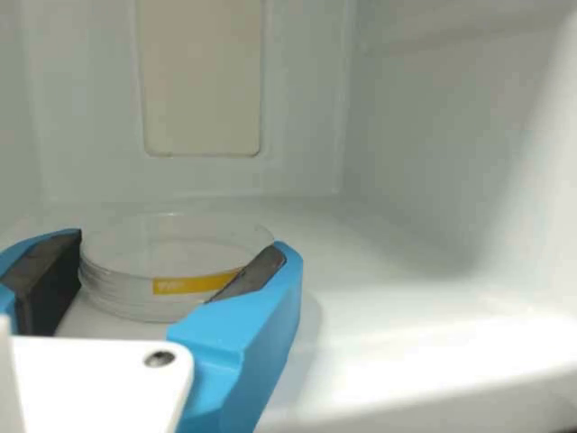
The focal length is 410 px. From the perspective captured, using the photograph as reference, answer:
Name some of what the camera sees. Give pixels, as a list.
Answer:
- clear petri dish [172, 248]

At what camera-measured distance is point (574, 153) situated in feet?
0.535
